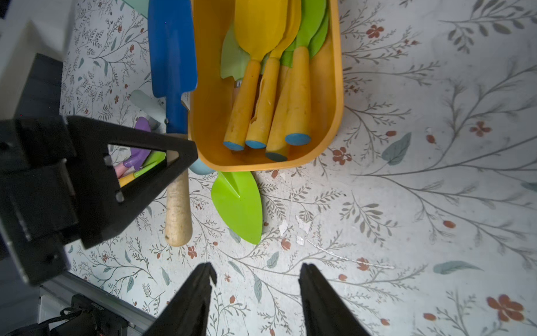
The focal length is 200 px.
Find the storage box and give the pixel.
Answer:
[207, 82]

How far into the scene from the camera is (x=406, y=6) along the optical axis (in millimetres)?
203

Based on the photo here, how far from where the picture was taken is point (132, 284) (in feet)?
1.170

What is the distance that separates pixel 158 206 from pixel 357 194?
31.5cm

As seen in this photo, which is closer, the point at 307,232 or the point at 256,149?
the point at 307,232

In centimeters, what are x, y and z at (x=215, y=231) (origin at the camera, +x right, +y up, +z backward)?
(-8.0, -8.7, -28.6)

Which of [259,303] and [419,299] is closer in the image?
[419,299]

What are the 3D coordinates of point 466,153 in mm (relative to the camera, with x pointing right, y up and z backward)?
(173, 12, -182)

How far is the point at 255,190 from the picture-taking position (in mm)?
254

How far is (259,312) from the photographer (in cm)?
25.2

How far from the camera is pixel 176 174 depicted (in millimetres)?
146

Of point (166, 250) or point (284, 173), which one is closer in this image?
point (284, 173)

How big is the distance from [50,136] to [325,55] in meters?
0.242

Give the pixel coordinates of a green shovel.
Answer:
[239, 207]

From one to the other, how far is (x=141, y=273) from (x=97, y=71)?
0.454m

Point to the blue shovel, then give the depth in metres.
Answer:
(172, 52), 0.158 metres

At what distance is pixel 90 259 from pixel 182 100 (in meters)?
0.482

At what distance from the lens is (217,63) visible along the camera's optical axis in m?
0.273

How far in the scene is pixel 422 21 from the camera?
0.648ft

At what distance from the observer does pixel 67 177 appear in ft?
0.310
